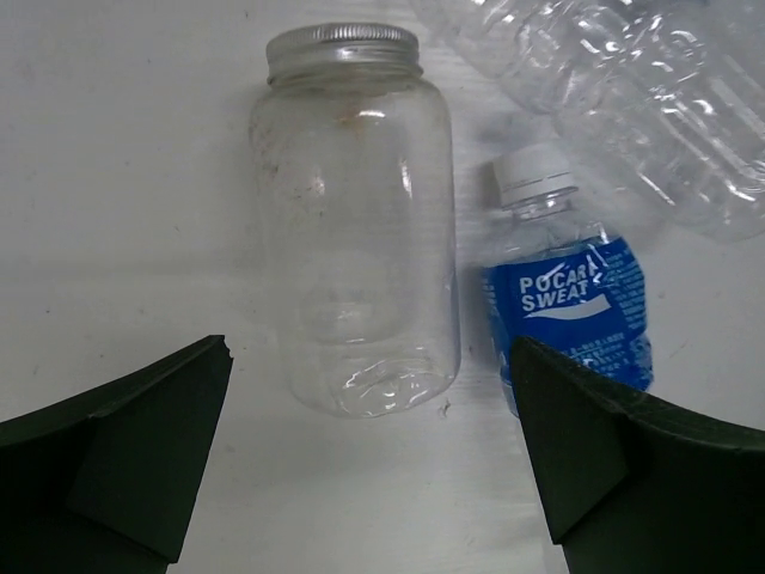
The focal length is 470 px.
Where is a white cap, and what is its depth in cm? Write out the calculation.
Location: (538, 170)
Endpoints: (498, 182), (568, 161)
Apparent size = √((568 - 498)² + (182 - 161)²) = 73 px
True size ≈ 2.9 cm
Depth = focal length · true size / apparent size = 470 · 2.9 / 73 = 18.7 cm
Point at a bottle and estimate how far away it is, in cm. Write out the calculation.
Location: (352, 130)
Endpoints: (263, 225), (453, 214)
Apparent size = √((453 - 263)² + (225 - 214)²) = 190 px
True size ≈ 8.6 cm
Depth = focal length · true size / apparent size = 470 · 8.6 / 190 = 21.3 cm
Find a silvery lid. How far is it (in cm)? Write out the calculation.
Location: (362, 42)
Endpoints: (266, 55), (418, 42)
Apparent size = √((418 - 266)² + (55 - 42)²) = 153 px
True size ≈ 5.2 cm
Depth = focal length · true size / apparent size = 470 · 5.2 / 153 = 16.0 cm
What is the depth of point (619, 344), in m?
0.182
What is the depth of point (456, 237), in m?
0.221
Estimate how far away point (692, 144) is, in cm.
22.3
